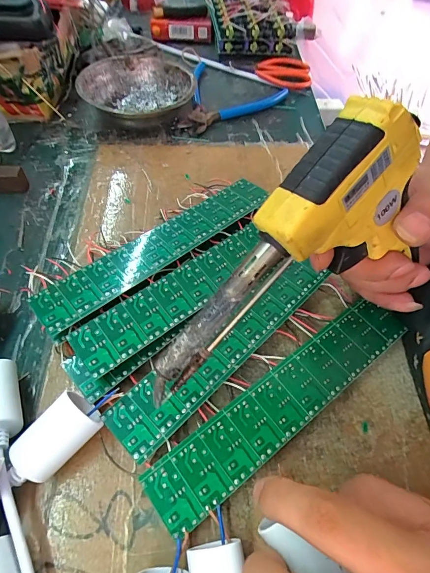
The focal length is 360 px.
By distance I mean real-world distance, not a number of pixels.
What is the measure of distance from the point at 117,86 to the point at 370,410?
440mm

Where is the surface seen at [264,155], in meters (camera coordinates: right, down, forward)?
(0.055, -0.145, 0.392)

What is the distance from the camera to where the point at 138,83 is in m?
0.441

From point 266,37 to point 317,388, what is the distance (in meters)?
0.489

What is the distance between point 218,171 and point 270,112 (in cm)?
13.4

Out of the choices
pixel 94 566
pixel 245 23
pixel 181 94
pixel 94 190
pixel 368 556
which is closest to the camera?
pixel 368 556

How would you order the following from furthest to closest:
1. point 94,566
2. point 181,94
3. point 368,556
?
point 181,94
point 94,566
point 368,556

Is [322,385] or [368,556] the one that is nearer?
[368,556]

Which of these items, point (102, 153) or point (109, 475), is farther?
point (102, 153)

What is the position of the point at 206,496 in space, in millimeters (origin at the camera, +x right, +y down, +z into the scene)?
(-4, 116, 196)

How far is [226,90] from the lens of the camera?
474 mm

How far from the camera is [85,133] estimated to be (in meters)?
0.400

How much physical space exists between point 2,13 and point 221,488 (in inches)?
18.33

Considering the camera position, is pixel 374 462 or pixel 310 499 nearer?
pixel 310 499

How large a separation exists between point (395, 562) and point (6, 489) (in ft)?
0.622

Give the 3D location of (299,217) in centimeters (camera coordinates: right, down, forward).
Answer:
(3.8, -3.1, 15.8)

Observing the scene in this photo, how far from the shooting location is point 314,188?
16.0cm

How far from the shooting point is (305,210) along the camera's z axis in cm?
15.8

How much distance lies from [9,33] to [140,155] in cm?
17.8

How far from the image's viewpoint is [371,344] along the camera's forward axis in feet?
0.818

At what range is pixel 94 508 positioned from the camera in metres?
0.202

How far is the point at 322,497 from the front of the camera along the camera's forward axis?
15.3 cm

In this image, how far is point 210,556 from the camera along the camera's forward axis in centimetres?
17.1
